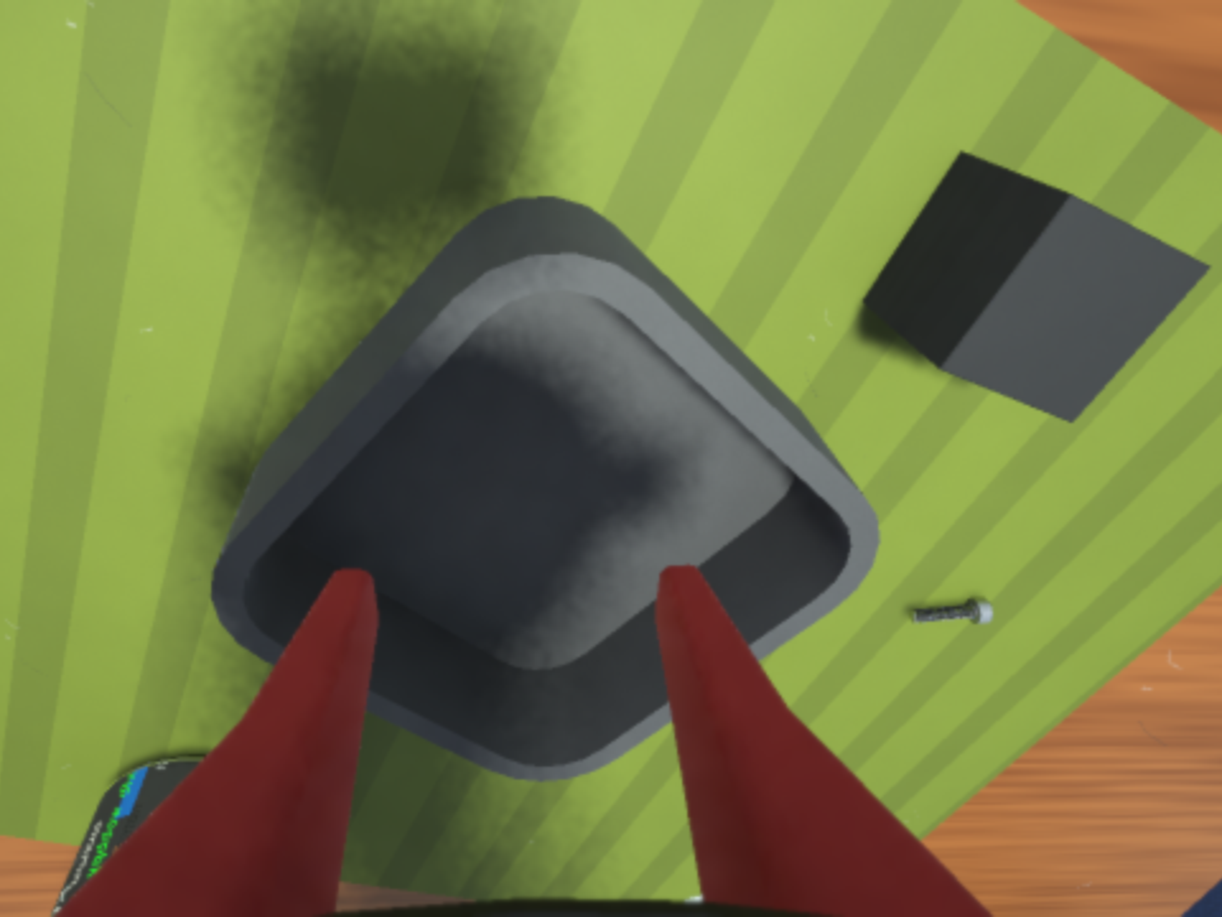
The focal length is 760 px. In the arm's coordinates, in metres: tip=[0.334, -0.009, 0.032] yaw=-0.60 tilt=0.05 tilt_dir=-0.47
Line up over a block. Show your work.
Block: at (1027, 286)
Spot straight below the gripper: (496, 337)
Offset right in the picture ≈ 0.092 m
Offset up in the picture ≈ 0.021 m
Picture right, in the arm's axes = (cos(yaw), sin(yaw)) = (cos(-0.60), sin(-0.60)) = (0.825, -0.565)
Picture up, in the arm's axes = (-sin(yaw), cos(yaw)) = (0.565, 0.825)
Move = offset right · picture right + offset up · picture up = 0.092 · (0.825, -0.565) + 0.021 · (0.565, 0.825) = (0.088, -0.035) m
New position = tip + move = (0.334, -0.009) + (0.088, -0.035) = (0.422, -0.044) m
Length of the move = √(0.088² + (-0.035)²) = 0.095 m
Lined up before moving (within 0.02 m)? 0.095 ≥ 0.02, so no
